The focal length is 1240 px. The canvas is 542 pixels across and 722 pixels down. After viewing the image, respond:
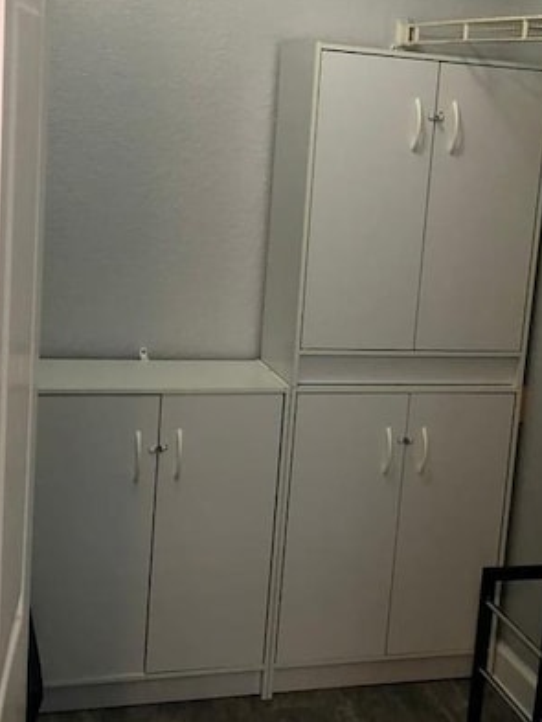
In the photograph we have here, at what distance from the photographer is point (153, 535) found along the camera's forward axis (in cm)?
317

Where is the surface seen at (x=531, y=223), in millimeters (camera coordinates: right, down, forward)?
(693, -367, 3236)

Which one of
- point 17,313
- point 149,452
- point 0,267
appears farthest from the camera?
point 149,452

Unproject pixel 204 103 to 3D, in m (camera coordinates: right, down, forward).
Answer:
(-0.18, -0.70, 3.38)

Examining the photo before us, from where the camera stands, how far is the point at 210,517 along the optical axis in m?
3.20

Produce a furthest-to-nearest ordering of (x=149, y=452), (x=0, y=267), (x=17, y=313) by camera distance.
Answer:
1. (x=149, y=452)
2. (x=17, y=313)
3. (x=0, y=267)

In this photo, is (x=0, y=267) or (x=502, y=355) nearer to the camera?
(x=0, y=267)

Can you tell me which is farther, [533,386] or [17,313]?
[533,386]

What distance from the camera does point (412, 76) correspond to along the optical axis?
3.07 metres

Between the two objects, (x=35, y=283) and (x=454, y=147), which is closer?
(x=35, y=283)

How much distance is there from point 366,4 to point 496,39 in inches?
24.7

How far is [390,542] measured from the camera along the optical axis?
332 centimetres

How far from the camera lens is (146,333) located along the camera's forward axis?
3.47m

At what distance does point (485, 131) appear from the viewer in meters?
3.15

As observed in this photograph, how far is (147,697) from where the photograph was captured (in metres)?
3.28

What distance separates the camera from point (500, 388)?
131 inches

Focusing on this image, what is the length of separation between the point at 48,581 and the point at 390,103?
1454 mm

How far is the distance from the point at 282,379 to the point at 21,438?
199 centimetres

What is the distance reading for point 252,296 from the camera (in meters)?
3.53

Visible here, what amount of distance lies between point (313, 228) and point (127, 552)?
0.94 meters

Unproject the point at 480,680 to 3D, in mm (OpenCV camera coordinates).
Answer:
(525, 801, 3064)

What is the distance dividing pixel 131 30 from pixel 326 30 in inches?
21.2

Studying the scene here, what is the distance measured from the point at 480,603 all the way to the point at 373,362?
68cm
